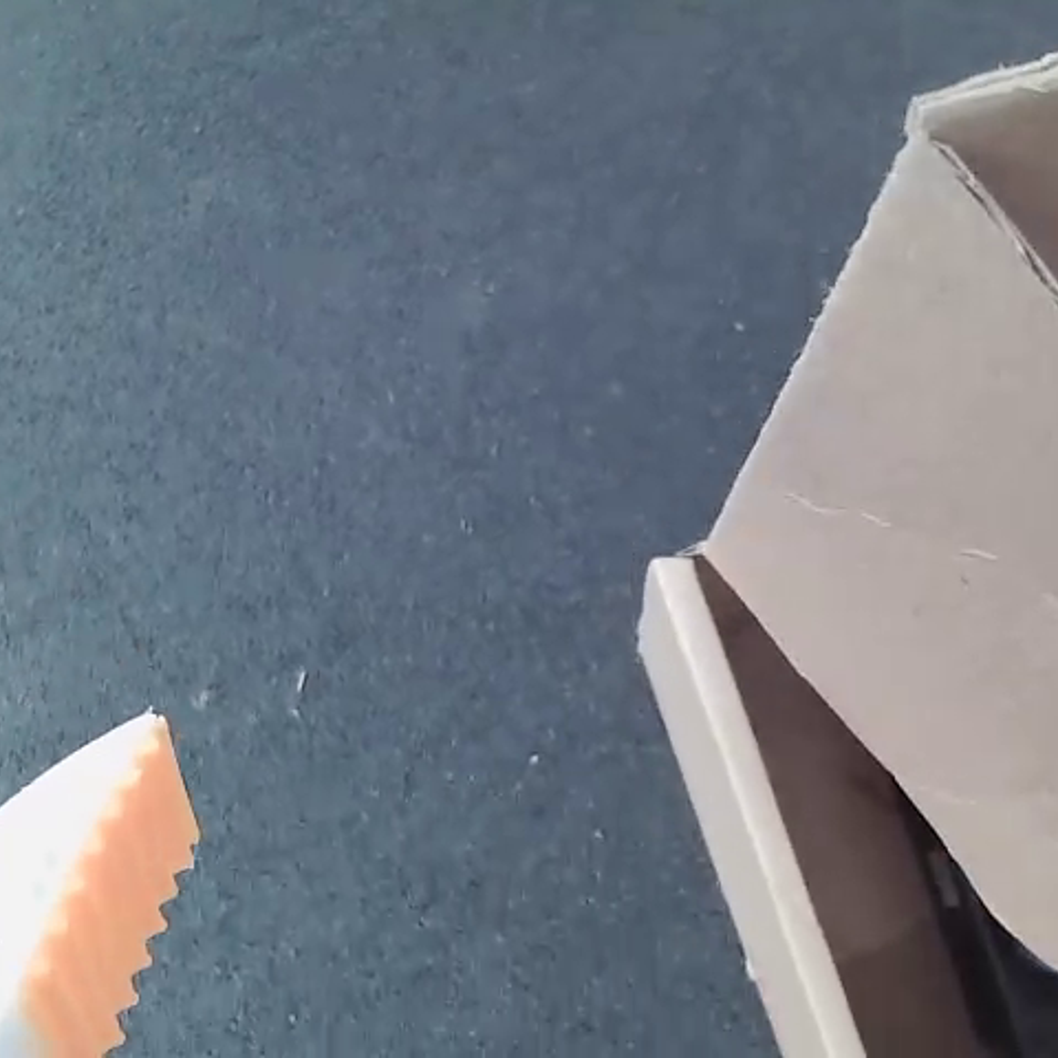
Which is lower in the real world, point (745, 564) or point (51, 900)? point (745, 564)
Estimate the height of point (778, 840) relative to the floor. 3.5 inches
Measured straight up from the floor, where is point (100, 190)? 0.0 inches
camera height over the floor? 10.7 inches
